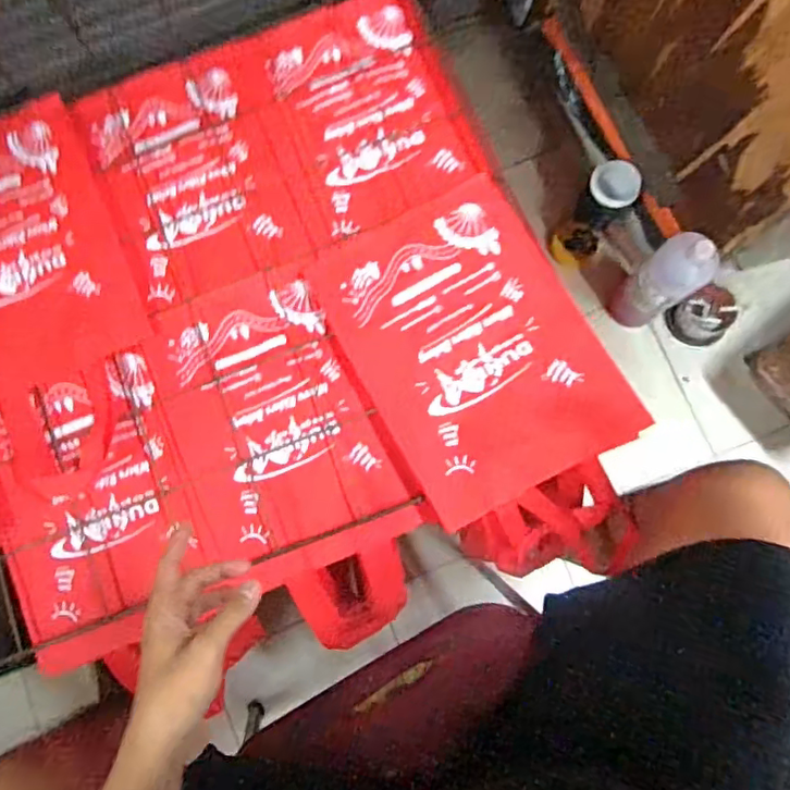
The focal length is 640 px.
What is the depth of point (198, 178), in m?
0.808
